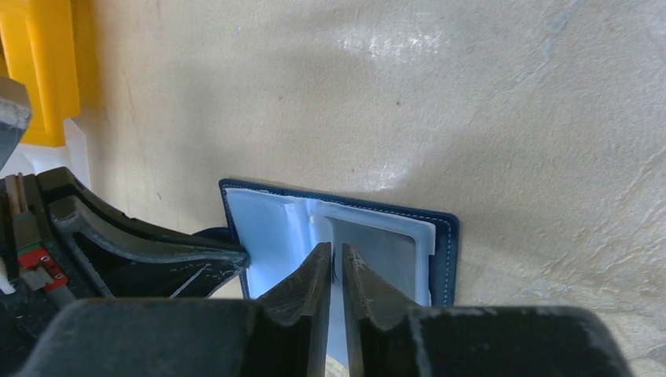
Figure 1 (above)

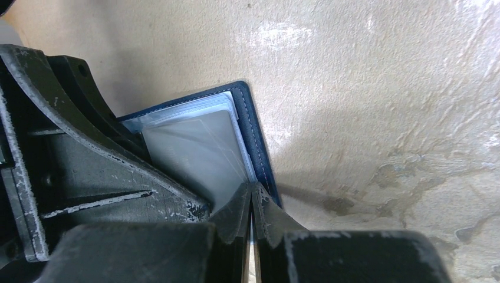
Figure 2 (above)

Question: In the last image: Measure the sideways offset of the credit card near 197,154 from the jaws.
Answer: left by 0.032 m

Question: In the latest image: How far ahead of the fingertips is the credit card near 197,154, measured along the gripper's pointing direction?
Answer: 0.019 m

